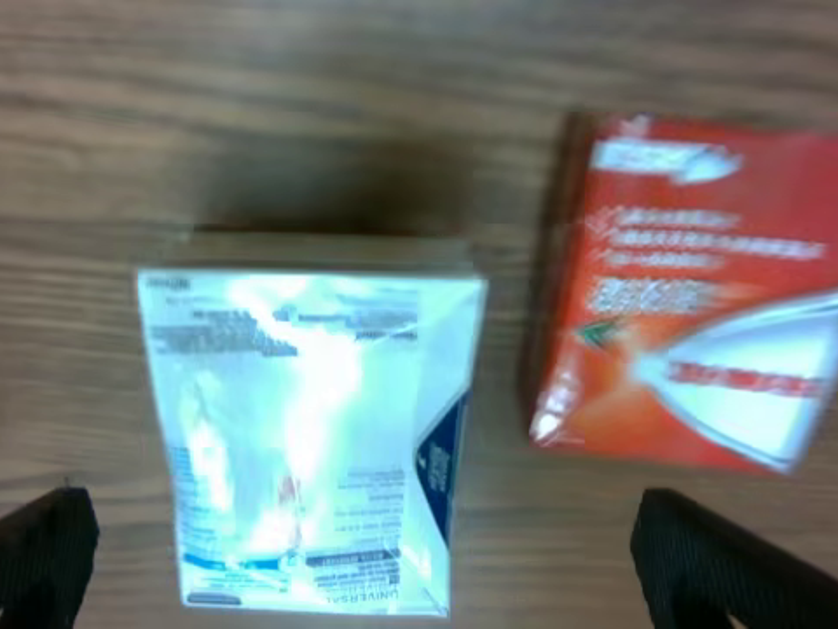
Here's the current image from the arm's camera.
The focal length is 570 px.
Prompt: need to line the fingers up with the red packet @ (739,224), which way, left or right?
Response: Right, no doubt.

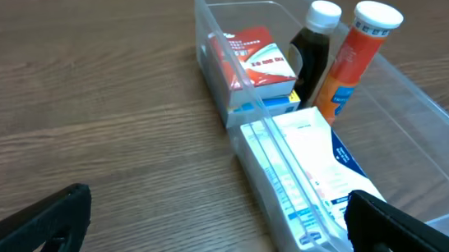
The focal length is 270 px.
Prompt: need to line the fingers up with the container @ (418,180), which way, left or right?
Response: Right, no doubt.

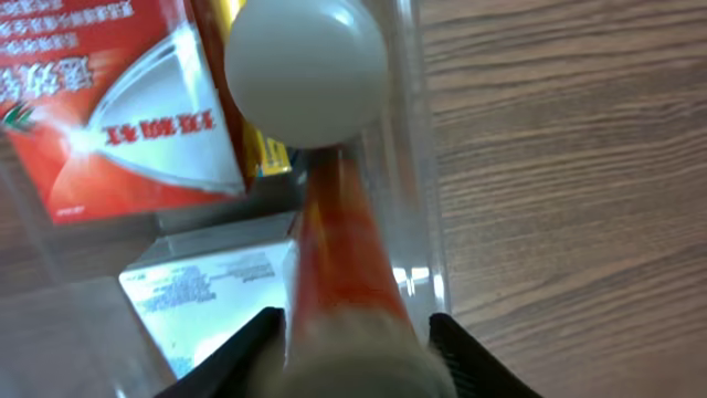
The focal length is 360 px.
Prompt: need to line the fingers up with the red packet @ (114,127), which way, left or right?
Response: Left, no doubt.

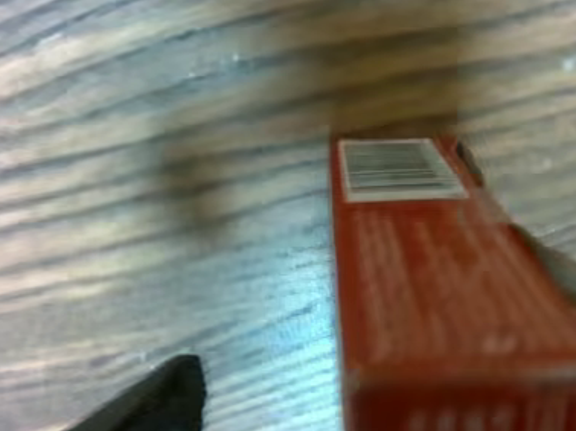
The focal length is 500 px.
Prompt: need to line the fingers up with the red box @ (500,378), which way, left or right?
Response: Right, no doubt.

